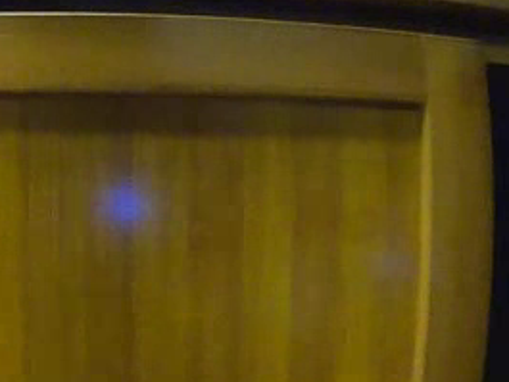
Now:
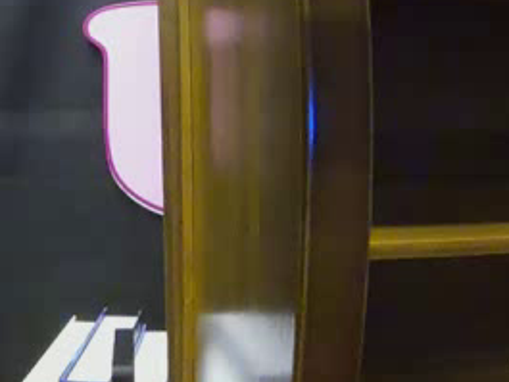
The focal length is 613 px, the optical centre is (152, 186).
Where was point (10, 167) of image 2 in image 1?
out of view
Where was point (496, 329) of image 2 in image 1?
out of view
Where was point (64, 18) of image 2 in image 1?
out of view
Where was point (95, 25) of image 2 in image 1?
out of view
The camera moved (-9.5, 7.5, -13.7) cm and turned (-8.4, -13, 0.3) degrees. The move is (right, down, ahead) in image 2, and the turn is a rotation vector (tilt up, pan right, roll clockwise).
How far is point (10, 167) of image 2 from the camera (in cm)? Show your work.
Match in image 1: out of view, so can't triangulate
Depth: about 76.1 cm
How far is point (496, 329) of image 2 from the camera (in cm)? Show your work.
Match in image 1: out of view, so can't triangulate
Depth: about 71.6 cm
